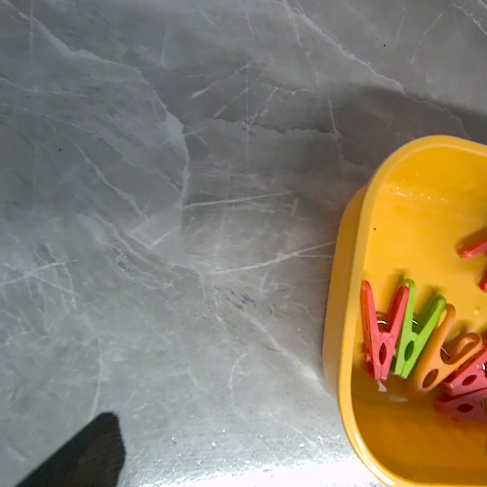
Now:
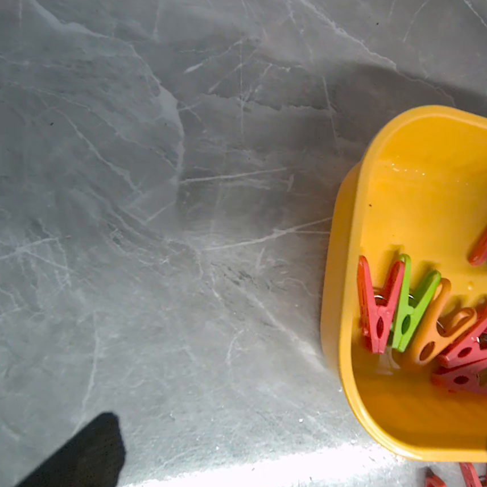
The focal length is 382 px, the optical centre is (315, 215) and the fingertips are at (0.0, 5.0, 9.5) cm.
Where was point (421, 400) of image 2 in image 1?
[423, 428]
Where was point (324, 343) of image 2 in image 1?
[325, 367]
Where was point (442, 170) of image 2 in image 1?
[449, 194]
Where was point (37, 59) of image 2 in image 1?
[46, 86]
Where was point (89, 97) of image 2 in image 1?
[97, 123]
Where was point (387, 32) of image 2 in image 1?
[394, 53]
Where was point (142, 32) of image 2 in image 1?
[149, 58]
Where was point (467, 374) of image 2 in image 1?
[472, 402]
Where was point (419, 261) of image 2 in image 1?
[424, 286]
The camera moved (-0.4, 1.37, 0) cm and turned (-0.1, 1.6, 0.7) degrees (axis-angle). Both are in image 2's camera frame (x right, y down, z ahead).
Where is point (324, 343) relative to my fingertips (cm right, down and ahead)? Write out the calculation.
Same point in image 1: (325, 367)
Lens distortion: small
Corrected for the turn = (325, 367) rotated by (0.1, -1.6, -0.7) degrees = (316, 366)
Parallax in y = 366 - 343 = 23 px
Pixels from centre = 366 - 215 = 151 px
Depth = (focal length * move down - pixels from centre * move ahead) / parallax = (382 * 1.37 - 151 * 0) / 23 = (523.34 - 0) / 23 = 523.34 / 23 = 22.8 cm
Right of the camera ~ 0.5 cm
Down from the camera ~ 7.1 cm
Offset = (right, down, depth) - fingertips = (0.5, 7.1, 22.8) - (0.0, 5.0, 9.5) = (0.5, 2.1, 13.3) cm
Between the fingers? no
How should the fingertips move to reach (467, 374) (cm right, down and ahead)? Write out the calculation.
Same point in image 1: (472, 402)
Lens distortion: small, but non-square pixels can throw off triangulation
Depth by eye ~ 24.8 cm
Right of the camera ~ 10.0 cm
Down from the camera ~ 9.7 cm
Offset = (right, down, depth) - fingertips = (10.0, 9.7, 24.8) - (0.0, 5.0, 9.5) = (10.0, 4.7, 15.3) cm
Between the fingers? no
